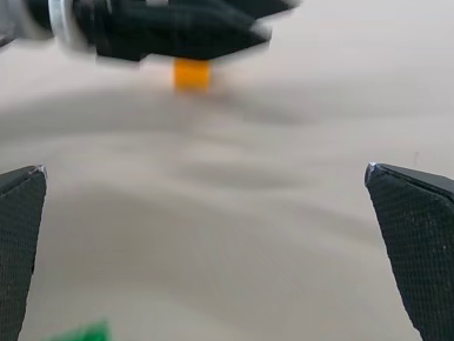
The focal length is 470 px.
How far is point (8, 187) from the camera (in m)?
0.08
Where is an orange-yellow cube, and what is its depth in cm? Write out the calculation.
Position in the image: (189, 73)
Edge pixels: (174, 75), (209, 75)
Size in the image = 209 - 174 = 35 px
Actual size ≈ 3.0 cm
Distance = focal length · actual size / size in the image = 470 · 3.0 / 35 = 40.3 cm
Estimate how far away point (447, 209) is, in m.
0.07
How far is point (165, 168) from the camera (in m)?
0.32
